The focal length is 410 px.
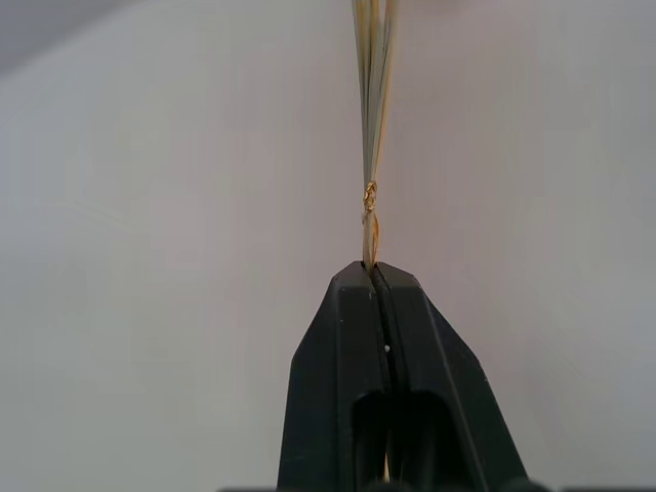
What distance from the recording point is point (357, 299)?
0.074m

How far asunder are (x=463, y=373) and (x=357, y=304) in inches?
0.82

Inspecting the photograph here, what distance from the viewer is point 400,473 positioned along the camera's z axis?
0.066 metres

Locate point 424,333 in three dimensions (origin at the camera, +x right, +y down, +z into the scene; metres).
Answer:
(0.016, 0.014, 0.067)

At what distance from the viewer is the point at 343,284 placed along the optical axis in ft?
0.258

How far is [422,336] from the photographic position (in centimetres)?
6.7

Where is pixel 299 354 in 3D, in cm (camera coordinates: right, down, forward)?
(-0.5, 1.8, 6.7)

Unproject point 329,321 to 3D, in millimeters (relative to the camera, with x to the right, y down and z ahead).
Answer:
(0, 13, 72)

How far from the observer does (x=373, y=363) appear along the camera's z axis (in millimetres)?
63

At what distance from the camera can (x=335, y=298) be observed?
0.245 ft

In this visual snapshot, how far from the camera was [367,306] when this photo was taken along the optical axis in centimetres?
7.2

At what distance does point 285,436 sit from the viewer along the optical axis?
2.24 inches

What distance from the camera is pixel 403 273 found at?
0.280 feet
